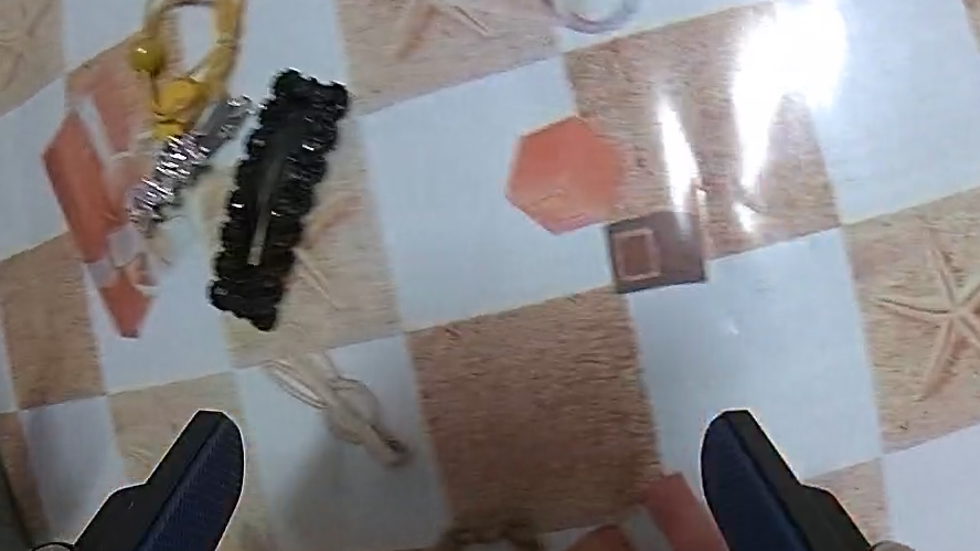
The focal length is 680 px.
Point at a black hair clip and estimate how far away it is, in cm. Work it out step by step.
Position in the image: (295, 134)
Edge pixels: (233, 314), (312, 79)
Size in pixels = √((312 − 233)² + (314 − 79)²) = 248 px
Real size ≈ 7.9 cm
Distance from the camera = focal length × real size ÷ size in pixels = 680 × 7.9 ÷ 248 = 21.7 cm
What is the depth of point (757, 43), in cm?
17.3
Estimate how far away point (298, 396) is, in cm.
20.7
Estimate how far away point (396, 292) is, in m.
0.20
